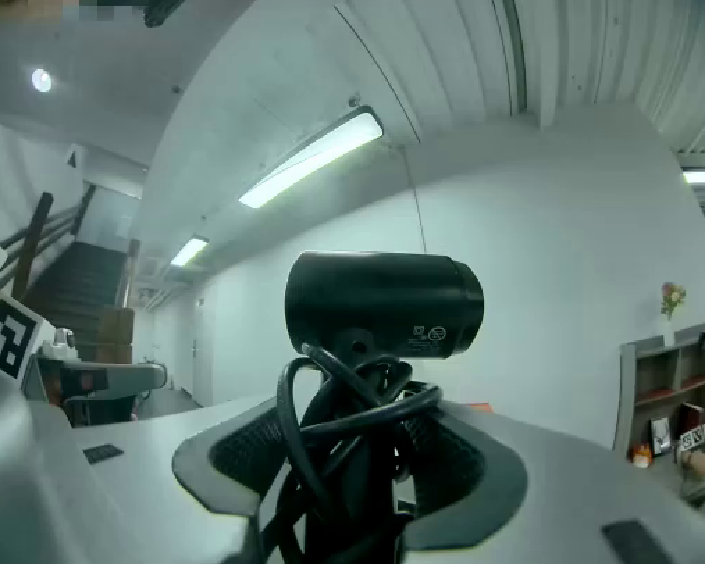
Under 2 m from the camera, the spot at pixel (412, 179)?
Yep
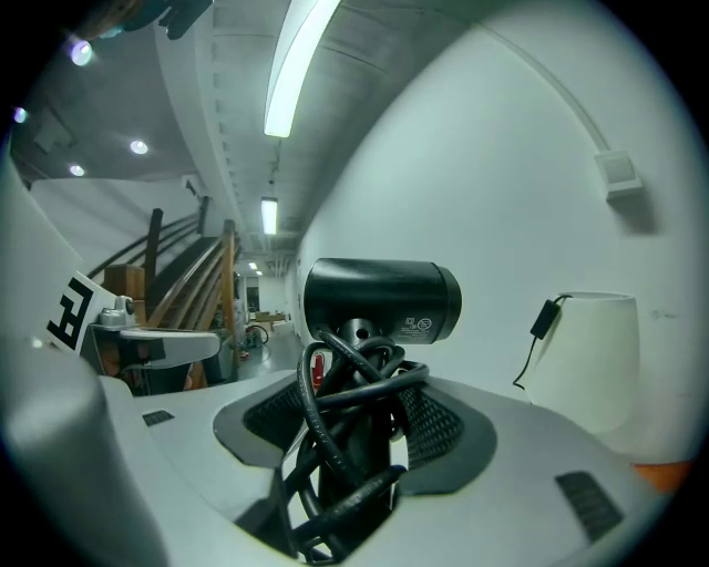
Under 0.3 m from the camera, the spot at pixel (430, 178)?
Nope
